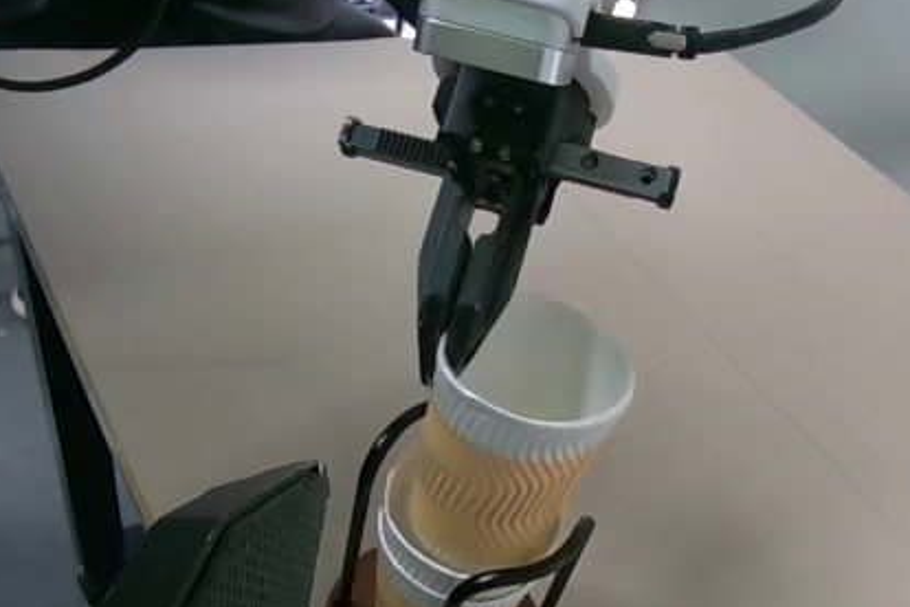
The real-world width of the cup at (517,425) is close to 6 centimetres.
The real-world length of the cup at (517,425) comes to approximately 10 centimetres.
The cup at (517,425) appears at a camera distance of 27 centimetres.
